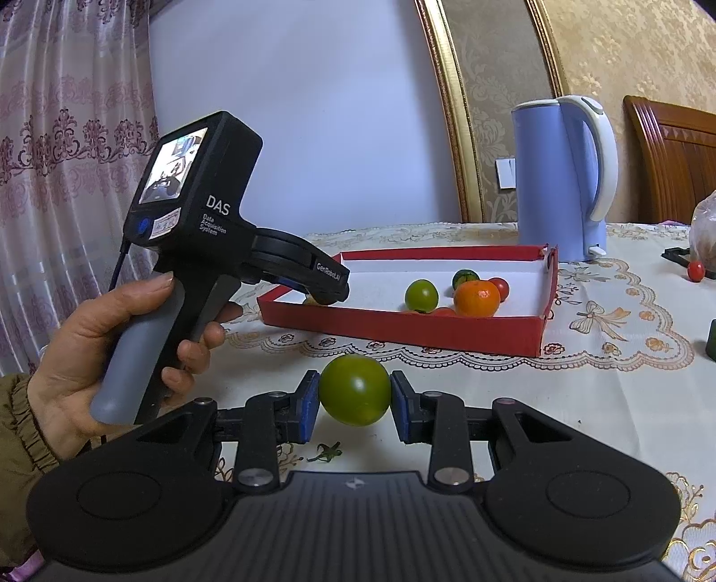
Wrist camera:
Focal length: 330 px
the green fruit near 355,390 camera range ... 12.4 cm
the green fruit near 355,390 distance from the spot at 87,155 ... 147.6 cm
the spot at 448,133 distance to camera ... 88.2 cm
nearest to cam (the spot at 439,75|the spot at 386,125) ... the spot at 439,75
